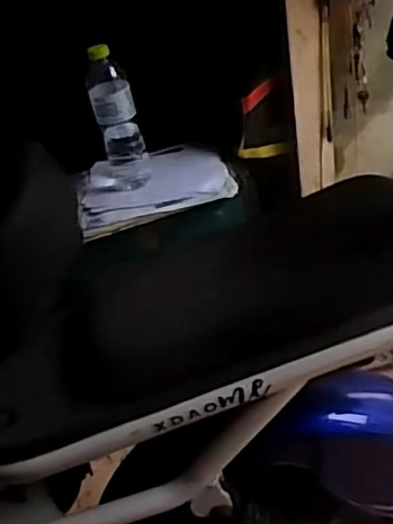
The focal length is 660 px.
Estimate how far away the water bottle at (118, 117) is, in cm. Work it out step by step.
Edge pixels: (107, 45), (115, 190)
True span ≈ 22.5 cm
Span in pixels = √((115 - 107)² + (190 - 45)²) = 145 px
Distance from the camera = focal length · true span / span in pixels = 660 · 22.5 / 145 = 102.4 cm
